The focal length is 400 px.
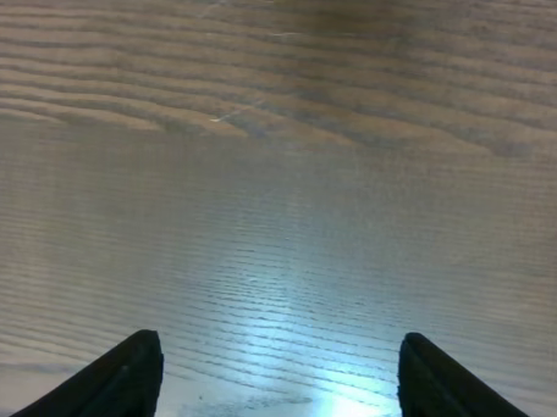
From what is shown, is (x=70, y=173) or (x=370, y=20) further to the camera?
(x=70, y=173)

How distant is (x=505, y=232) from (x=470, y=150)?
2.30 inches

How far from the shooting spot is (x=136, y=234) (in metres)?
0.285

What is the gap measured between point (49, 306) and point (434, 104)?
1.020 feet

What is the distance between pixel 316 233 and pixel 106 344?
0.582 ft

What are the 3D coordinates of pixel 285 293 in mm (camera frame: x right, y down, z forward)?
(5, 59, 277)

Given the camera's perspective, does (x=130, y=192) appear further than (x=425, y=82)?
Yes

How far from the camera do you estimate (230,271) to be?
0.918 feet

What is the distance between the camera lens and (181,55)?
272 mm

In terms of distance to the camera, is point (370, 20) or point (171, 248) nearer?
point (370, 20)

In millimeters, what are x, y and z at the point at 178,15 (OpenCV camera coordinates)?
(-68, -132, 270)

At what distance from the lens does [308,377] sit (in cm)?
28.0

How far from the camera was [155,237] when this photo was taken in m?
0.284

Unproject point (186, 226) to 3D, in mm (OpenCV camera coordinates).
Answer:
(-65, 13, 281)

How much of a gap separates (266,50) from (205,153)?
0.080 metres

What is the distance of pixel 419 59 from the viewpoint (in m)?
0.256

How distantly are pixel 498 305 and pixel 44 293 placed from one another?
325 mm

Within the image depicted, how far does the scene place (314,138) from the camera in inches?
10.52

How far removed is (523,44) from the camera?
249 millimetres

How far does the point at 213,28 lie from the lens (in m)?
0.268

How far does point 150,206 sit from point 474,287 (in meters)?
0.229
